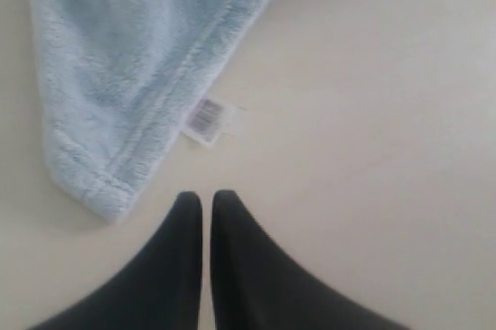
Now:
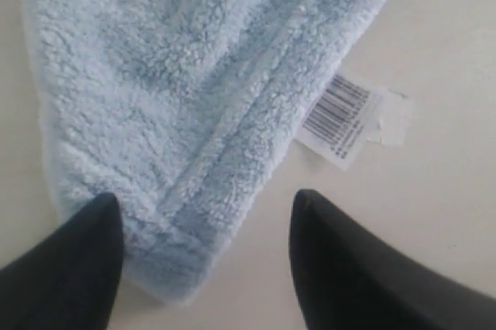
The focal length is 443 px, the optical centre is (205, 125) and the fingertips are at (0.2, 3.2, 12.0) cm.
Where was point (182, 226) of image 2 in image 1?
[119, 177]
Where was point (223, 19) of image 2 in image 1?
[140, 67]
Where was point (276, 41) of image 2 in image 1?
[171, 79]
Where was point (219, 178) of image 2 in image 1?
[140, 151]
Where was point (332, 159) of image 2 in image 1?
[202, 142]
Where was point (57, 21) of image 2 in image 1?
[55, 69]
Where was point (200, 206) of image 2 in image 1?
[129, 166]
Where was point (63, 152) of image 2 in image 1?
[54, 134]
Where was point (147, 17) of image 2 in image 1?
[102, 67]
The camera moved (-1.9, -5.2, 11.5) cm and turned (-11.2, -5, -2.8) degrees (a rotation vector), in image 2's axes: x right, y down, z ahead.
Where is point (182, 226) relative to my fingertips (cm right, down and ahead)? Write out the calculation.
Match in image 1: (119, 177)
Lens distortion: small
With the camera's turn undone = (119, 177) rotated by (11.2, 5, 2.8) degrees = (159, 87)
Shift in y = 87 - 226 = -139 px
Pixels from centre = 87 - 125 = -38 px
Depth = (focal length * move down - pixels from centre * move ahead) / shift = (443 * (-5.2) - (-38) * 11.5) / (-139) = (-2303.6 - (-437)) / (-139) = -1866.6 / (-139) = 13.4 cm
Right of the camera = (x - centre x) * depth / focal length = (182 - 205) * 13.4 / 443 = -0.7 cm
Down from the camera = (y - centre y) * depth / focal length = (226 - 125) * 13.4 / 443 = 3.1 cm
Offset = (right, down, depth) - fingertips = (-0.7, 3.1, 13.4) - (0.2, 3.2, 12.0) = (-0.9, -0.1, 1.4) cm
Would closing now pinch that exact spot? maybe
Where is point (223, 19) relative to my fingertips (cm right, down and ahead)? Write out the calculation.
Match in image 1: (140, 67)
Lens distortion: small
With the camera's turn undone = (140, 67) rotated by (11.2, 5, 2.8) degrees = (182, -26)
Shift in y = -26 - 19 = -45 px
Pixels from centre = -26 - 125 = -151 px
Depth = (focal length * move down - pixels from centre * move ahead) / shift = (443 * (-5.2) - (-151) * 11.5) / (-45) = (-2303.6 - (-1736.5)) / (-45) = -567.1 / (-45) = 12.6 cm
Right of the camera = (x - centre x) * depth / focal length = (223 - 205) * 12.6 / 443 = 0.5 cm
Down from the camera = (y - centre y) * depth / focal length = (19 - 125) * 12.6 / 443 = -3.0 cm
Offset = (right, down, depth) - fingertips = (0.5, -3.0, 12.6) - (0.2, 3.2, 12.0) = (0.3, -6.2, 0.6) cm
Would closing now pinch that exact spot? no
